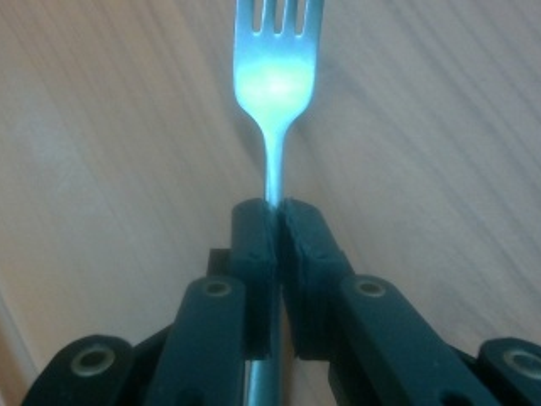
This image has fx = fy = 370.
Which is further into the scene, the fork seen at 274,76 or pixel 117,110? Pixel 117,110.
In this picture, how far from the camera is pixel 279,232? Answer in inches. 3.7 inches.
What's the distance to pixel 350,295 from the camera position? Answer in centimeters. 6.9 centimeters.
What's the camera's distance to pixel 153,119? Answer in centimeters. 13.0 centimeters.
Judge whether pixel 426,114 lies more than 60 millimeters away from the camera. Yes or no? Yes.
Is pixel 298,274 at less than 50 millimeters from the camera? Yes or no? No.
